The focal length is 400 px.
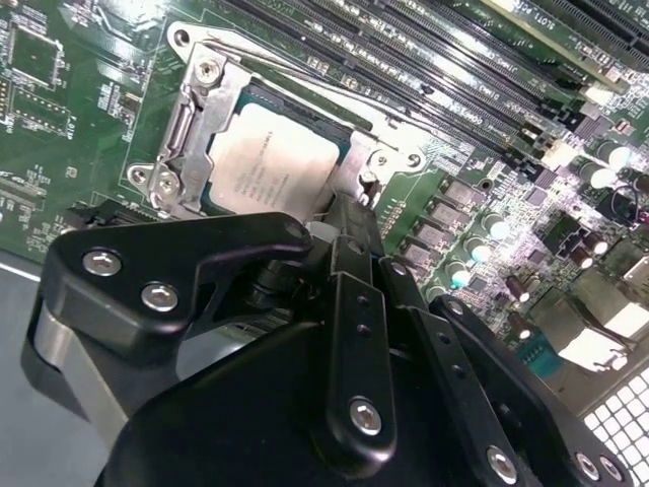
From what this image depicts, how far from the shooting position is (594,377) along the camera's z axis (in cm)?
17.7

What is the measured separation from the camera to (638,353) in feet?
0.54

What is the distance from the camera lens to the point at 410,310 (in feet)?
0.33

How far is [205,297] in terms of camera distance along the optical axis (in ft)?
0.30

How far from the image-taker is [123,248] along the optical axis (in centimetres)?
7.5

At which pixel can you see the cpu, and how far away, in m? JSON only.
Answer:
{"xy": [272, 167], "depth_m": 0.152}

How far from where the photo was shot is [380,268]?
124mm

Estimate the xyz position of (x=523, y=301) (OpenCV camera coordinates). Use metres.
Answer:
(0.089, 0.027, 0.177)

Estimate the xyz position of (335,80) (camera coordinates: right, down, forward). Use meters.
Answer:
(0.004, -0.058, 0.143)

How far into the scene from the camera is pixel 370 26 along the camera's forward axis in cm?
13.5

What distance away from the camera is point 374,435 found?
6.1cm

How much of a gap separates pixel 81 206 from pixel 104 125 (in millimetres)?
39

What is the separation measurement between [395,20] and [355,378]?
11.9 cm

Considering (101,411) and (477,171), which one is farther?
(477,171)

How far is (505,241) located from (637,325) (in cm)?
6.0

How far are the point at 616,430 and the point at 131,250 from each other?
19.2cm

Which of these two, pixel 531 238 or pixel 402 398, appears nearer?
pixel 402 398

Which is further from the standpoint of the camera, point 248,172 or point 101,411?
point 248,172
